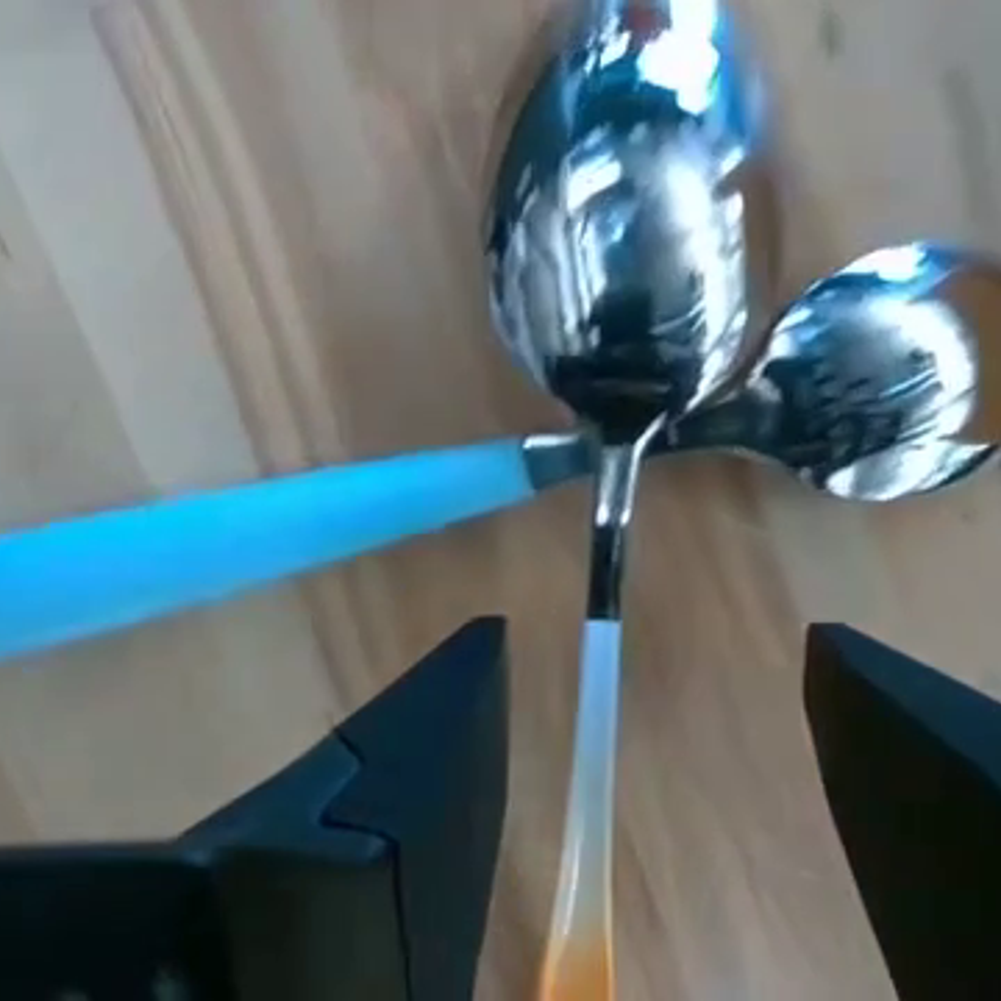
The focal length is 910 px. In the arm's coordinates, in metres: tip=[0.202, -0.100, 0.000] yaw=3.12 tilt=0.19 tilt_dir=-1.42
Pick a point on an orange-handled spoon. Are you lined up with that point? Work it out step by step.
Orange-handled spoon: pixel (599, 654)
Where the gripper would land: (676, 622)
Error right in the image ≈ -0.011 m
Error up in the image ≈ -0.003 m
Image right, in the arm's axes = (cos(yaw), sin(yaw)) = (cos(3.12), sin(3.12)) = (-1.000, 0.022)
Image up, in the arm's axes = (-sin(yaw), cos(yaw)) = (-0.022, -1.000)
Move = error right · image right + error up · image up = -0.011 · (-1.000, 0.022) + (-0.003) · (-0.022, -1.000) = (0.011, 0.003) m
Target = tip + move = (0.202, -0.100) + (0.011, 0.003) = (0.213, -0.097) m
Distance to move = √(0.011² + 0.003²) = 0.011 m
Lined up (within 0.02 m)? 0.011 < 0.02, so yes
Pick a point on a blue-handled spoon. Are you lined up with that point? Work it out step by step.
Blue-handled spoon: pixel (218, 546)
Where the gripper would land: (676, 622)
Error right in the image ≈ -0.059 m
Error up in the image ≈ 0.011 m
Image right, in the arm's axes = (cos(yaw), sin(yaw)) = (cos(3.12), sin(3.12)) = (-1.000, 0.022)
Image up, in the arm's axes = (-sin(yaw), cos(yaw)) = (-0.022, -1.000)
Move = error right · image right + error up · image up = -0.059 · (-1.000, 0.022) + 0.011 · (-0.022, -1.000) = (0.059, -0.012) m
Target = tip + move = (0.202, -0.100) + (0.059, -0.012) = (0.261, -0.112) m
Distance to move = √(0.059² + (-0.012)²) = 0.060 m
Lined up (within 0.02 m)? 0.060 ≥ 0.02, so no
